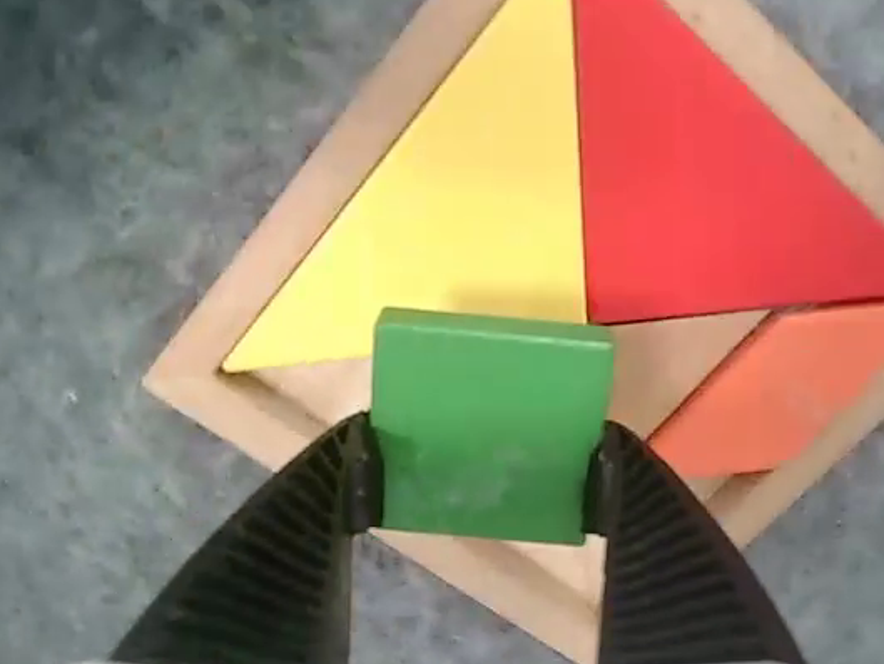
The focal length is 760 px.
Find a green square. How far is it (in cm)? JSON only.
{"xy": [490, 420], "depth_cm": 12.4}
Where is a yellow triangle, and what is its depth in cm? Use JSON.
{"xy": [460, 211], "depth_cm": 14.6}
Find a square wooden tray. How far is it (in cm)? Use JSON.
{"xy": [323, 173], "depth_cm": 14.2}
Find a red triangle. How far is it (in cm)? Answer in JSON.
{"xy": [694, 176], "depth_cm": 14.8}
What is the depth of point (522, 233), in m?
0.148
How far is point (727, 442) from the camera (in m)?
0.167
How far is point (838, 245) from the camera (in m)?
0.155
